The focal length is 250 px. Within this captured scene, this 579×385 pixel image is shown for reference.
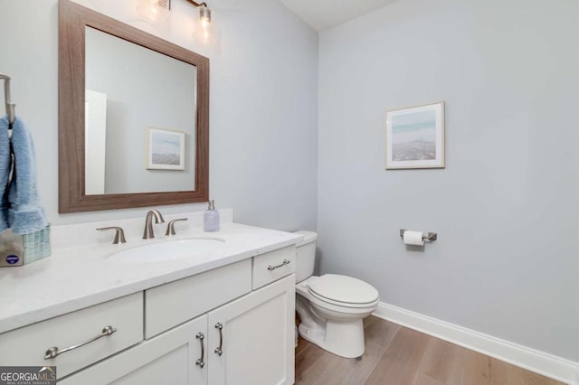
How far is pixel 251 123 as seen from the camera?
173cm

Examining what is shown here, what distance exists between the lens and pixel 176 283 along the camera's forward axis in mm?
773

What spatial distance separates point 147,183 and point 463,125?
1995 mm

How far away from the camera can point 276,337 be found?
1146 mm

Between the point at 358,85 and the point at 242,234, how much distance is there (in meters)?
1.66

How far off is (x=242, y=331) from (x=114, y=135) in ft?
3.42

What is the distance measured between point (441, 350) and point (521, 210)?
1034 millimetres

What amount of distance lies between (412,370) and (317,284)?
2.36ft

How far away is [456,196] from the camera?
1.72m

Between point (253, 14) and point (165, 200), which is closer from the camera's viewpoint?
point (165, 200)

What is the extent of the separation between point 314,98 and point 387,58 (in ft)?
2.24

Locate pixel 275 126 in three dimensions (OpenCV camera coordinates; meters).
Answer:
(-0.11, -0.51, 1.92)

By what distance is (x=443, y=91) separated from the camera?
1753 millimetres

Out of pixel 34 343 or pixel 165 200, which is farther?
pixel 165 200

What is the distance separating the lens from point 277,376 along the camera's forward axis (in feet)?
3.83

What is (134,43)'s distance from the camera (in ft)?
3.88

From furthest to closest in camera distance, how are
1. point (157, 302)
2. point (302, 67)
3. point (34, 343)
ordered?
point (302, 67), point (157, 302), point (34, 343)

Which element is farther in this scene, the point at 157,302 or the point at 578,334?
the point at 578,334

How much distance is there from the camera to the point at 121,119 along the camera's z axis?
3.83 feet

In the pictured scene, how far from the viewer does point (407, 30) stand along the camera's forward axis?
6.20ft

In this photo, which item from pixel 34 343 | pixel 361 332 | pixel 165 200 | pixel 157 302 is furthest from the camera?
pixel 361 332

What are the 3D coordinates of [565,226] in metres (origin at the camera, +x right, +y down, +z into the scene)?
(1.57, 0.19, 1.41)

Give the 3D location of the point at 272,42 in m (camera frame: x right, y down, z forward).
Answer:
(-0.13, -1.14, 1.88)
